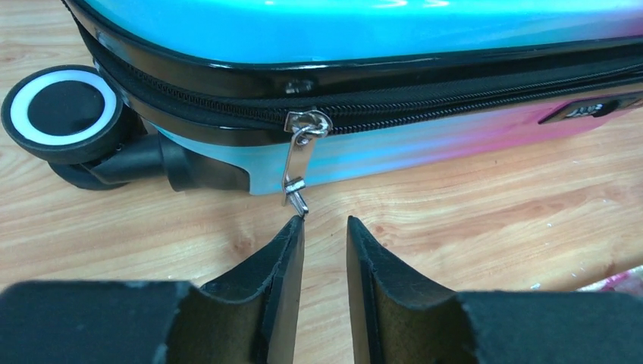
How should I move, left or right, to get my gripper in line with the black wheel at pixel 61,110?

Left

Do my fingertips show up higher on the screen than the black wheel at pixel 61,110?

No

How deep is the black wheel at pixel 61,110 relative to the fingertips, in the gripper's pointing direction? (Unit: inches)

2.0 in

